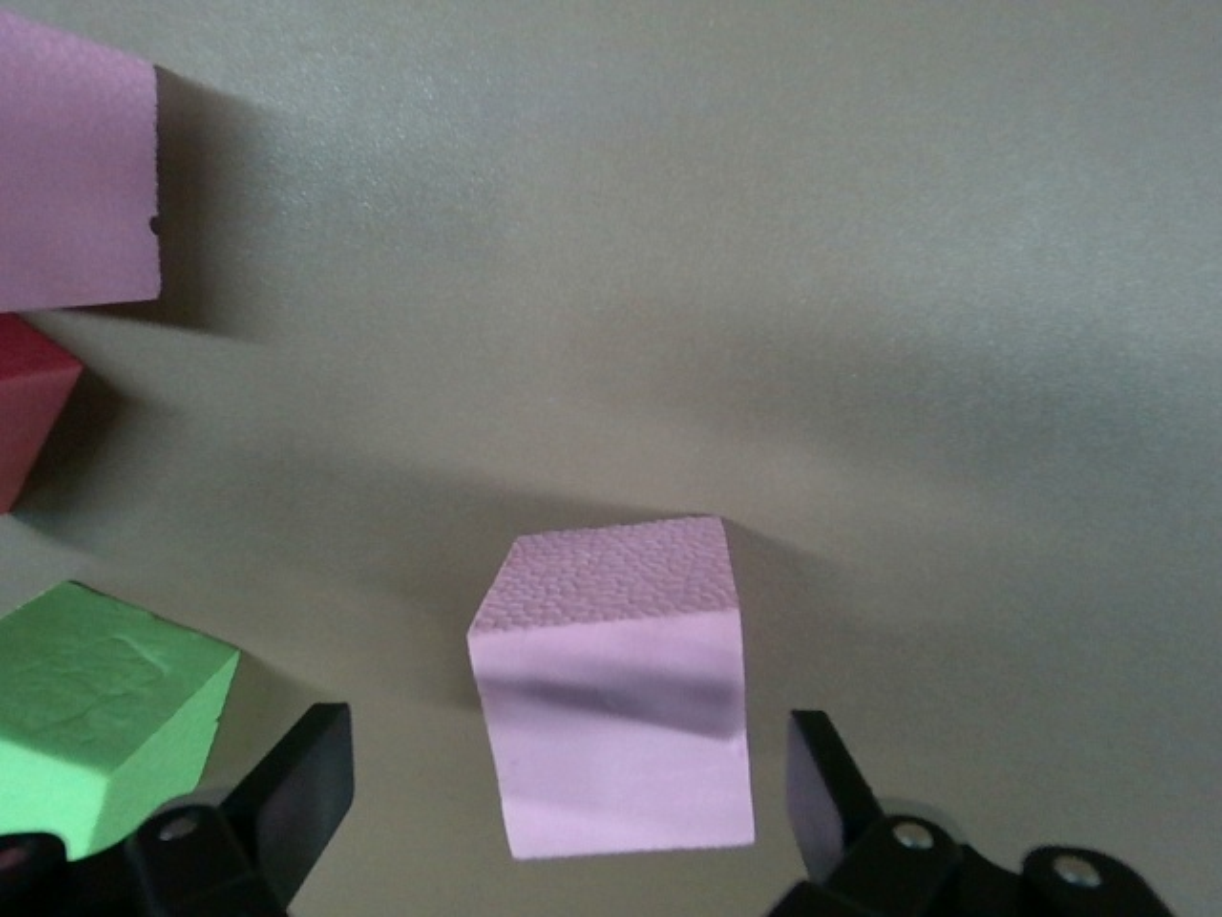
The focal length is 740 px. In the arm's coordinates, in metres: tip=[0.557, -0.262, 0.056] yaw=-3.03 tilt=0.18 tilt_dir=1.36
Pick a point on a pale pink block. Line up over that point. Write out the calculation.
Pale pink block: pixel (79, 100)
Spot straight below the gripper: (570, 746)
Offset right in the image: about -0.111 m
Offset up in the image: about 0.142 m
Image right, in the arm's axes = (cos(yaw), sin(yaw)) = (cos(-3.03), sin(-3.03)) = (-0.994, -0.111)
Image up, in the arm's axes = (-sin(yaw), cos(yaw)) = (0.111, -0.994)
Move = offset right * image right + offset up * image up = -0.111 * (-0.994, -0.111) + 0.142 * (0.111, -0.994) = (0.126, -0.129) m
New position = tip + move = (0.557, -0.262) + (0.126, -0.129) = (0.683, -0.391) m
Distance to move = sqrt(0.126^2 + (-0.129)^2) = 0.180 m
Lined up before the move (within 0.02 m)? 0.180 >= 0.02, so no
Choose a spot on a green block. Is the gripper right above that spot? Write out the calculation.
Green block: pixel (111, 692)
Spot straight below the gripper: (570, 746)
Offset right in the image: about -0.132 m
Offset up in the image: about -0.007 m (as if seen from straight overhead; perspective puts the point's pixel above the landing spot)
Image right, in the arm's axes = (cos(yaw), sin(yaw)) = (cos(-3.03), sin(-3.03)) = (-0.994, -0.111)
Image up, in the arm's axes = (-sin(yaw), cos(yaw)) = (0.111, -0.994)
Move = offset right * image right + offset up * image up = -0.132 * (-0.994, -0.111) + (-0.007) * (0.111, -0.994) = (0.130, 0.022) m
New position = tip + move = (0.557, -0.262) + (0.130, 0.022) = (0.687, -0.240) m
Distance to move = sqrt(0.130^2 + 0.022^2) = 0.132 m
Lined up (within 0.02 m)? 0.132 >= 0.02, so no
